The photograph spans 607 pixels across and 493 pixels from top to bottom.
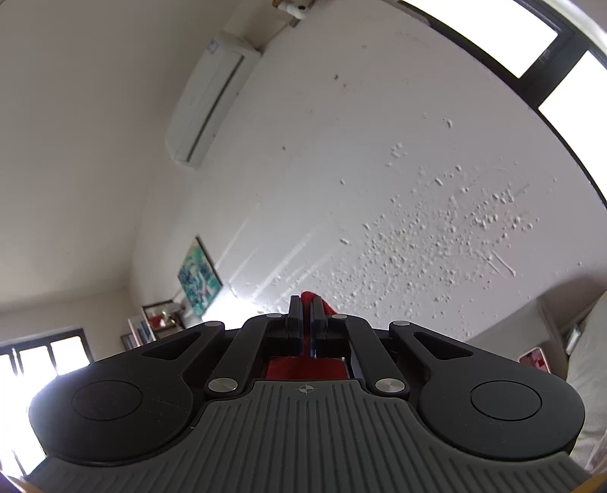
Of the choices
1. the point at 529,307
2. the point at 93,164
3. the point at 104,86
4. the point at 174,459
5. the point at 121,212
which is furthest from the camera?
the point at 121,212

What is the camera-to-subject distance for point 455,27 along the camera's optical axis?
698 millimetres

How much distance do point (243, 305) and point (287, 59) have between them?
50.70 inches

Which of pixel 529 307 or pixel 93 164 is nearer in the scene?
pixel 529 307

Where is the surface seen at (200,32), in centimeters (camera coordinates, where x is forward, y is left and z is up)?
(123.0, 65.6, 124.4)

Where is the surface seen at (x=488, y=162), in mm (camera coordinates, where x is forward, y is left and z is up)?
(714, -536, 244)

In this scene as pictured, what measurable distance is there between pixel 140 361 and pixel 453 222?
0.905m

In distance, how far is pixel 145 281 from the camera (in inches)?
96.73

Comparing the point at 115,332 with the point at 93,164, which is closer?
the point at 93,164

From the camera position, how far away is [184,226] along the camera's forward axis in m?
1.796

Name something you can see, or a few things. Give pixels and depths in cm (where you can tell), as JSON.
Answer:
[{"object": "red garment", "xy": [304, 368]}, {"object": "sofa", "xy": [509, 341], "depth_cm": 63.6}, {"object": "dark-framed window", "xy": [530, 45]}, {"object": "wall", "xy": [379, 182], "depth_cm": 95.0}, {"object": "air conditioner", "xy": [209, 103], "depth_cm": 131.7}]

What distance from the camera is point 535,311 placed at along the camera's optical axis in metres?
0.598

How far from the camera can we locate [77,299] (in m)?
2.493

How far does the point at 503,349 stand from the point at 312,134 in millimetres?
1026

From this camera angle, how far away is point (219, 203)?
1.522 m

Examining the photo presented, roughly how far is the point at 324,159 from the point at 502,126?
66.5 cm

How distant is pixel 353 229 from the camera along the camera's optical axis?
104.4 cm

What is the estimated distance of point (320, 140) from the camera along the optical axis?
3.510 ft
